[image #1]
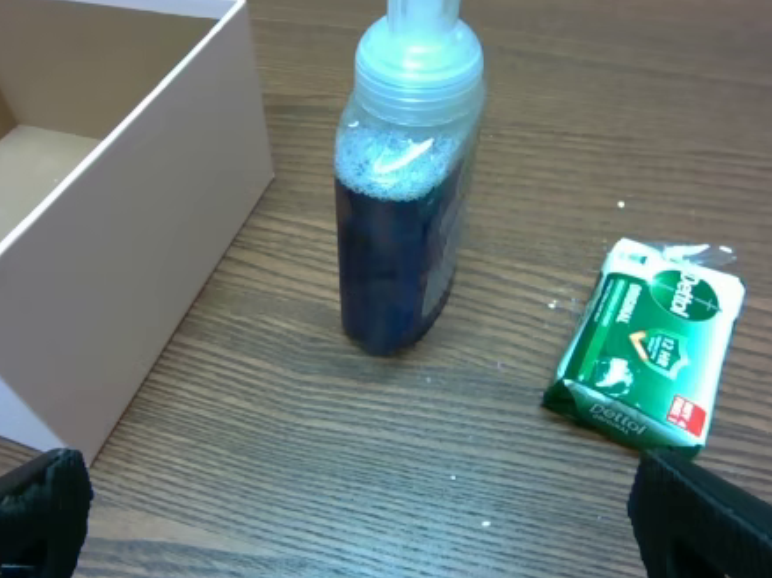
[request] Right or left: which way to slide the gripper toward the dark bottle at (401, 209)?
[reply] right
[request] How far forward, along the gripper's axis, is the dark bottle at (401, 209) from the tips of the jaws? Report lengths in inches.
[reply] 3.9
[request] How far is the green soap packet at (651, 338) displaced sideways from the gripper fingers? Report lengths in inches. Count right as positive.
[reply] +4.6
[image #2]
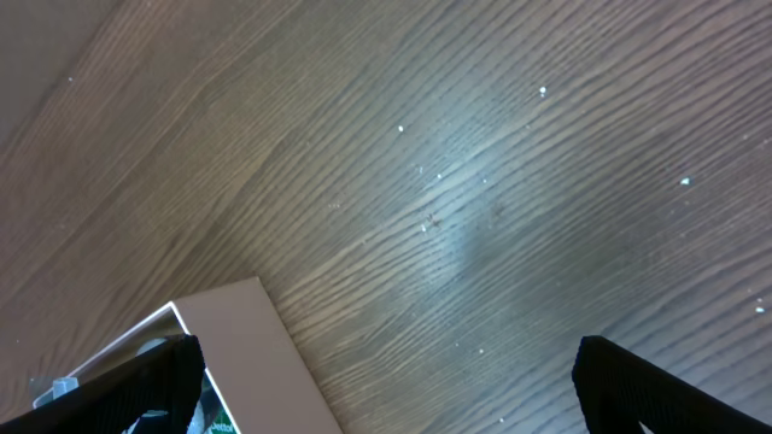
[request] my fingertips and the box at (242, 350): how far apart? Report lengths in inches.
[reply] 10.0
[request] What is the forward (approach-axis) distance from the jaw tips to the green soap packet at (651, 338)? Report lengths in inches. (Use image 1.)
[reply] 4.8
